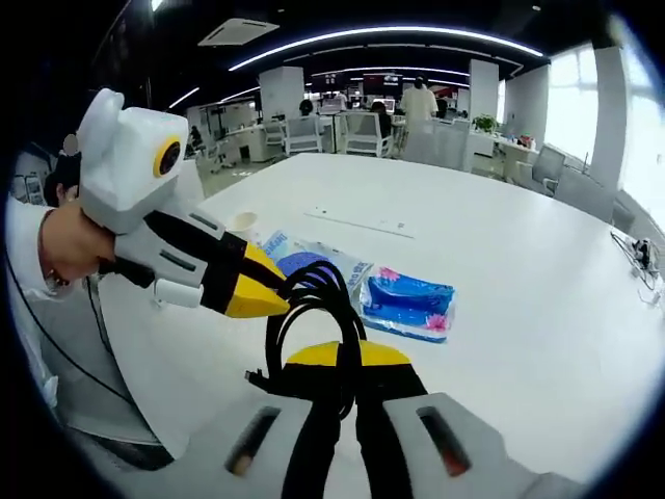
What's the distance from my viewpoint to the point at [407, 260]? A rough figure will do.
40 cm
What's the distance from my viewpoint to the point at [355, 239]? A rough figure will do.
46 cm
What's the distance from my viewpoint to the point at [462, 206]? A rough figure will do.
57 cm
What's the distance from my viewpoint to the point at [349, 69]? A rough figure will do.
447 cm
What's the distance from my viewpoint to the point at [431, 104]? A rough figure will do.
207 cm
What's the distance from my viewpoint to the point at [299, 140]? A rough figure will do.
285 cm
